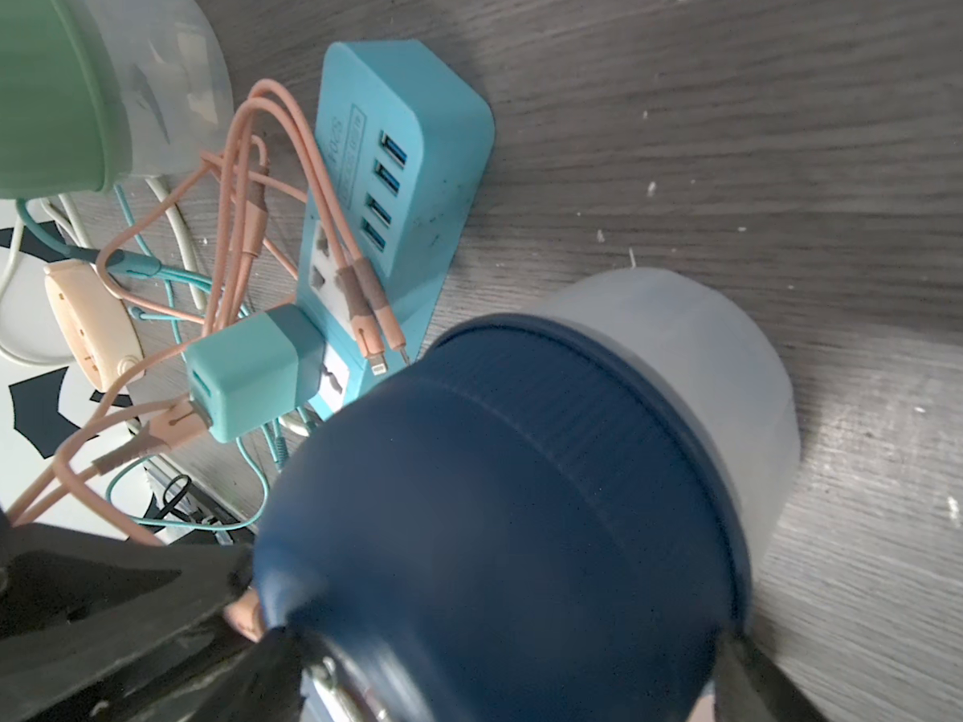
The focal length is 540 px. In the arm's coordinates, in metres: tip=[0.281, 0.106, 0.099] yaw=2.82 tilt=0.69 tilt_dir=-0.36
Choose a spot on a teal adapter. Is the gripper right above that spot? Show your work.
Teal adapter: pixel (252, 370)
Where the gripper would land: (535, 654)
Offset right in the picture ≈ -0.157 m
Offset up in the picture ≈ -0.009 m (measured in the arm's xy plane; from this camera angle, the point appears above the landing spot)
Picture right, in the arm's axes = (cos(yaw), sin(yaw)) = (cos(2.82), sin(2.82)) = (-0.949, 0.316)
Picture up, in the arm's axes = (-sin(yaw), cos(yaw)) = (-0.316, -0.949)
Move = offset right · picture right + offset up · picture up = -0.157 · (-0.949, 0.316) + (-0.009) · (-0.316, -0.949) = (0.152, -0.041) m
New position = tip + move = (0.281, 0.106) + (0.152, -0.041) = (0.433, 0.065) m
Distance to move = √(0.152² + (-0.041)²) = 0.157 m
Lined up (within 0.02 m)? 0.157 ≥ 0.02, so no
